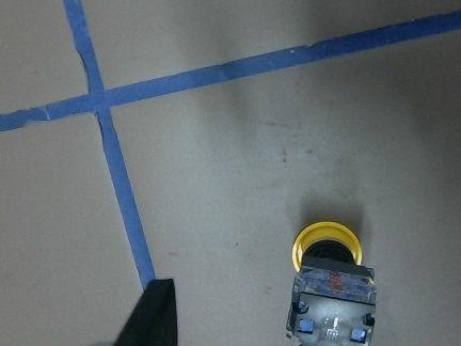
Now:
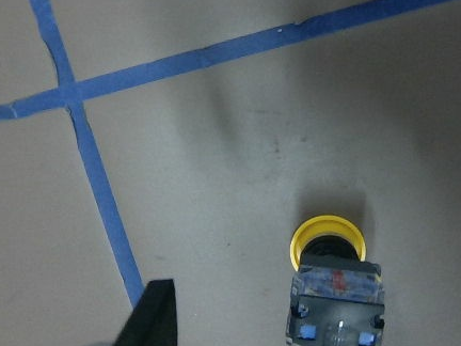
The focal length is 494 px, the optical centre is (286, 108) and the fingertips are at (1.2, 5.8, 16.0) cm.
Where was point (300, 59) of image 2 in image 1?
[309, 78]
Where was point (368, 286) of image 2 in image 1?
[362, 288]
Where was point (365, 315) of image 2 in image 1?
[358, 313]
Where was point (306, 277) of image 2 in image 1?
[307, 276]
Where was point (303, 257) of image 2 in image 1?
[304, 259]
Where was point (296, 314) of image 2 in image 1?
[296, 309]
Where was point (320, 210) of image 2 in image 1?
[322, 217]
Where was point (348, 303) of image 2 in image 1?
[343, 301]
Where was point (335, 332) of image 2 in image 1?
[331, 327]
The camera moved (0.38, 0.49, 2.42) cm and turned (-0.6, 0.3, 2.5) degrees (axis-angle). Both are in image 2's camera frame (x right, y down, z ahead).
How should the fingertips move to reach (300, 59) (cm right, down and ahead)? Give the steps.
In image 1: (309, 78)
Lens distortion: small
Without the rotation = (309, 78) rotated by (0.6, -0.3, -2.5) degrees = (305, 72)
Disparity in y = 72 - 59 = 13 px
Pixels from centre = 72 - 108 = -36 px
Depth = (focal length × move down - pixels from centre × move ahead) / disparity = (494 × 0.49 - (-36) × 2.42) / 13 = (242.06 - (-87.12)) / 13 = 329.18 / 13 = 25.3 cm
Right of the camera = (x - centre x) × depth / focal length = (300 - 286) × 25.3 / 494 = 0.7 cm
Down from the camera = (y - centre y) × depth / focal length = (59 - 108) × 25.3 / 494 = -2.5 cm
Offset = (right, down, depth) - fingertips = (0.7, -2.5, 25.3) - (1.2, 5.8, 16.0) = (-0.5, -8.3, 9.3) cm
If I closed now, would that point be between the fingertips? no
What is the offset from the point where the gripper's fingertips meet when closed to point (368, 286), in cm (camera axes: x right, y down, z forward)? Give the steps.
In image 1: (362, 288)
Lens distortion: small
Without the rotation = (362, 288) rotated by (0.6, -0.3, -2.5) degrees = (367, 279)
Disparity in y = 279 - 286 = -7 px, too small to triangulate
Depth by eye ≈ 19.4 cm
Right of the camera = (x - centre x) × depth / focal length = (368 - 286) × 19.4 / 494 = 3.2 cm
Down from the camera = (y - centre y) × depth / focal length = (286 - 108) × 19.4 / 494 = 7.0 cm
Offset = (right, down, depth) - fingertips = (3.2, 7.0, 19.4) - (1.2, 5.8, 16.0) = (2.0, 1.2, 3.4) cm
If I closed now, would that point be between the fingertips? no
